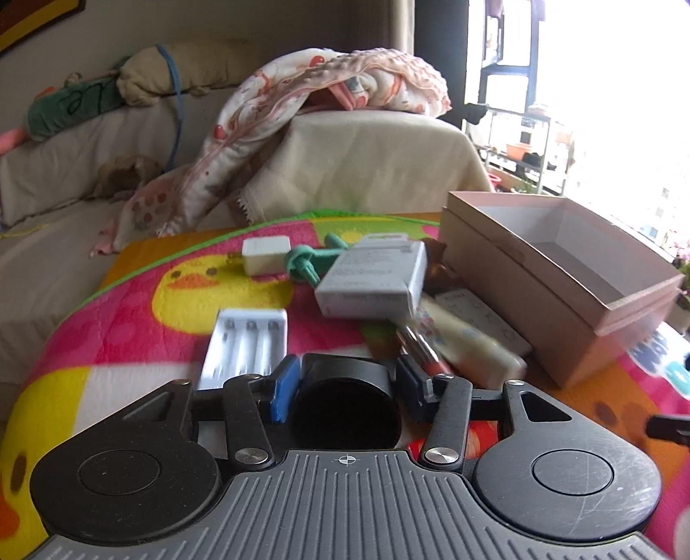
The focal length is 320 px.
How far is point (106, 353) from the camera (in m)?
0.176
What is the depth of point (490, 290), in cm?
24.6
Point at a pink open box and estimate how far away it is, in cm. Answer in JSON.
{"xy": [556, 275], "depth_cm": 17.6}
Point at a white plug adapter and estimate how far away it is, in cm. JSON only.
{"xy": [265, 253], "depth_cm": 26.8}
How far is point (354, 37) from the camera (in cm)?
71.8
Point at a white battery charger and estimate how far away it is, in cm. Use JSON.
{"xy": [248, 345], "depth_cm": 19.2}
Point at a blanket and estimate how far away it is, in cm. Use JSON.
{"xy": [298, 104], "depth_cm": 37.6}
